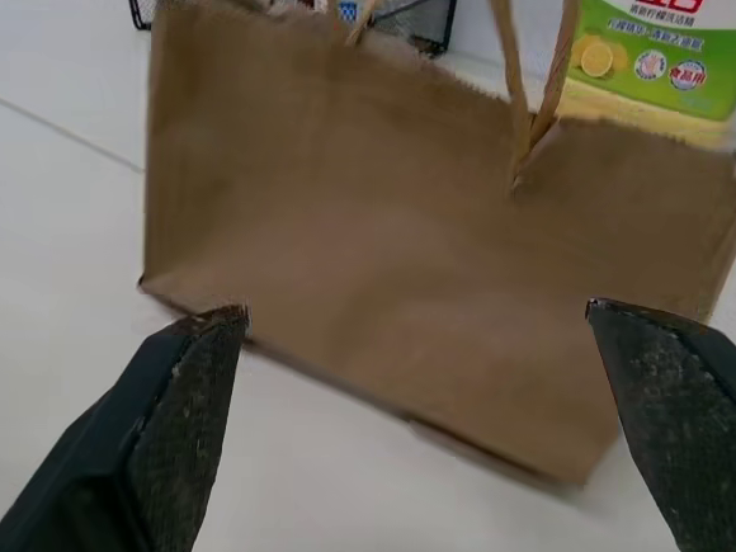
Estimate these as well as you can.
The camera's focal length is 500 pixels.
If I'm looking through this camera, how far away is pixel [282, 241] in mm? Format: JSON
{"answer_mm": 201}
Along the viewing direction, how far away is pixel [160, 135] in mm? Format: JSON
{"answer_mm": 203}
Which is the far one, pixel [580, 99] or pixel [682, 33]? Format: JSON
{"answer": "pixel [580, 99]"}
Measure pixel [583, 188] to pixel [531, 122], straight line. I need it in mm. Format: JSON
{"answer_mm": 26}
Measure the straight-line distance from pixel [438, 461] to pixel [282, 241]. I need it in mm. Format: JSON
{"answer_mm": 106}
For this image, determine the depth of pixel [438, 461]. I need it in mm. Format: JSON
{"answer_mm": 194}
How much distance separates the camera from pixel [583, 188] in mm? Format: JSON
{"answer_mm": 152}
